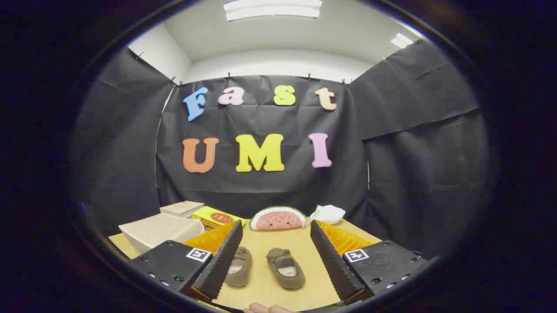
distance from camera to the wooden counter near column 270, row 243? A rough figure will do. Roughly 51 cm
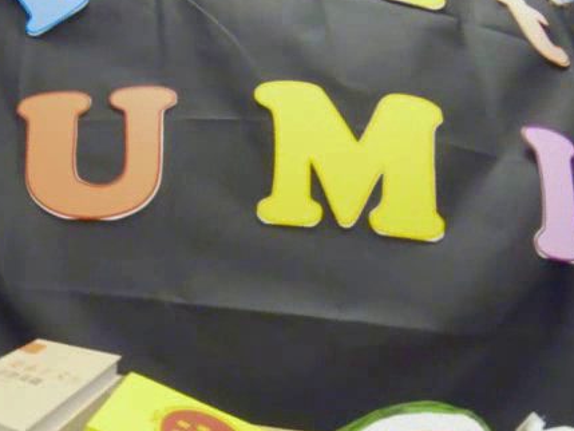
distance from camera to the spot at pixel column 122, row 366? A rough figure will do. Roughly 75 cm
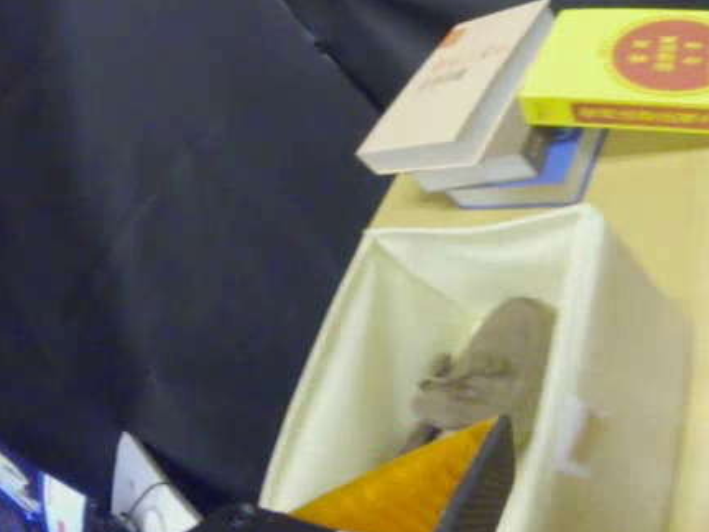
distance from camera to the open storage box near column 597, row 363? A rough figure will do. Roughly 22 cm
